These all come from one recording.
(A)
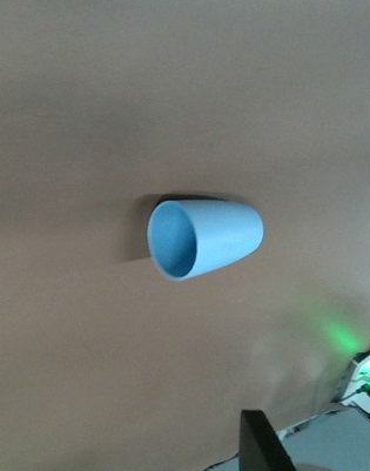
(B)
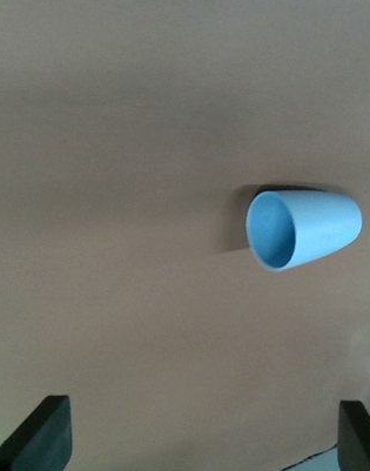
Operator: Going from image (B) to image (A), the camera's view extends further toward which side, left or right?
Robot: Right.
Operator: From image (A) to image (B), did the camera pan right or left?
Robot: Left.
